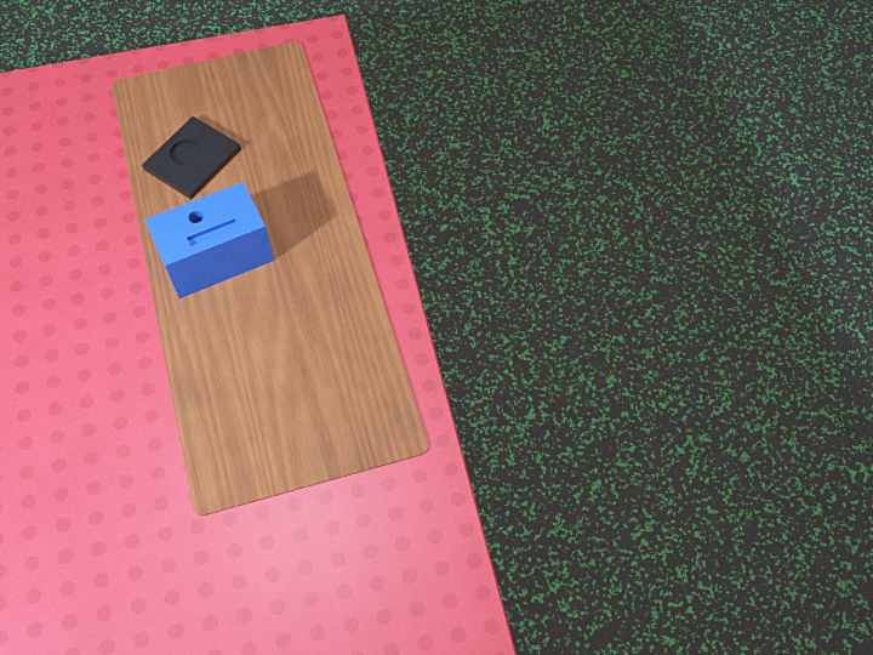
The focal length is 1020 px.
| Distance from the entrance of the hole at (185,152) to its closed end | 0.6 centimetres |
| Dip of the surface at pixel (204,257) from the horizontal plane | 89° |
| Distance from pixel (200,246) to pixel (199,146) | 18.7 centimetres |
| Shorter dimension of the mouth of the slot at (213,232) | 1.2 centimetres |
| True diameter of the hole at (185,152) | 3.6 centimetres |
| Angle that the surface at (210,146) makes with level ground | 0° |
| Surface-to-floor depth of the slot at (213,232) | 0.6 centimetres |
